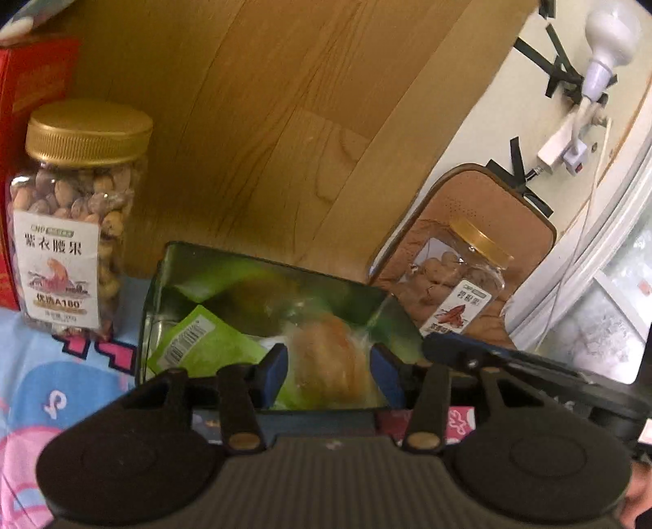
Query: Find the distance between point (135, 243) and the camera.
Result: About 26.1 cm.
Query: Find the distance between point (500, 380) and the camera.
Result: About 8.1 cm.
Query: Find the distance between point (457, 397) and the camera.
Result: About 8.6 cm.
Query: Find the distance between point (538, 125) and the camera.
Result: About 31.2 cm.
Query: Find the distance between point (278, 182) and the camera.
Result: About 29.1 cm.
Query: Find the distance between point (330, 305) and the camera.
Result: About 26.2 cm.
